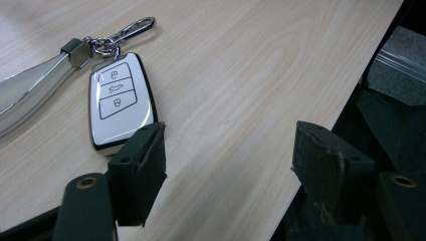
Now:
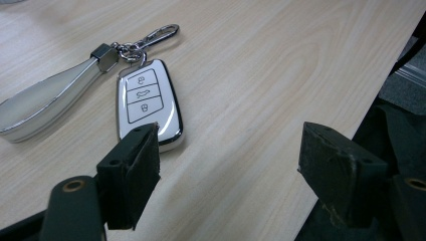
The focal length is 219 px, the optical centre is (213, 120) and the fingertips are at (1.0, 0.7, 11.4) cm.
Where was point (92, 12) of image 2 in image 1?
[65, 7]
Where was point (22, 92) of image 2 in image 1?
out of view
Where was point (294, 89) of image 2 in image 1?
[275, 79]
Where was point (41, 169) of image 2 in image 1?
[10, 170]
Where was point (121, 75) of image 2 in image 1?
[93, 70]
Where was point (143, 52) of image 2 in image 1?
[116, 46]
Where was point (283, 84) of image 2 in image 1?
[263, 74]
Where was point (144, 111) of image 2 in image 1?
[116, 106]
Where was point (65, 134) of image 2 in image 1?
[36, 133]
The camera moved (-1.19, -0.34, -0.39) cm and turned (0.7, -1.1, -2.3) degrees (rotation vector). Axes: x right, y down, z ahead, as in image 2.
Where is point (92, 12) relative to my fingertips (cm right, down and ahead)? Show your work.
Match in image 1: (65, 7)
Lens distortion: small
Corrected for the turn = (65, 7) rotated by (-0.7, 1.1, 2.3) degrees = (76, 6)
Shift in x = 76 - 92 = -16 px
Pixels from centre = 76 - 213 = -137 px
Depth = (focal length * move right - pixels from centre * move ahead) / shift = (219 * (-1.19) - (-137) * (-0.39)) / (-16) = (-260.61 - 53.43) / (-16) = -314.04 / (-16) = 19.6 cm
Right of the camera ≈ -10.9 cm
Down from the camera ≈ -9.8 cm
From the fingertips = (right, down, depth) - fingertips = (-10.9, -9.8, 19.6) - (1.0, 0.7, 11.4) = (-11.9, -10.5, 8.2) cm
Is that point where the fingertips would close? no
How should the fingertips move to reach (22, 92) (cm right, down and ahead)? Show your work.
Match in image 1: out of view, so can't triangulate
Depth by eye ≈ 13.8 cm
Right of the camera ≈ -12.2 cm
Down from the camera ≈ -1.8 cm
From the fingertips = (right, down, depth) - fingertips = (-12.2, -1.8, 13.8) - (1.0, 0.7, 11.4) = (-13.2, -2.5, 2.4) cm
Is that point where the fingertips would close? no
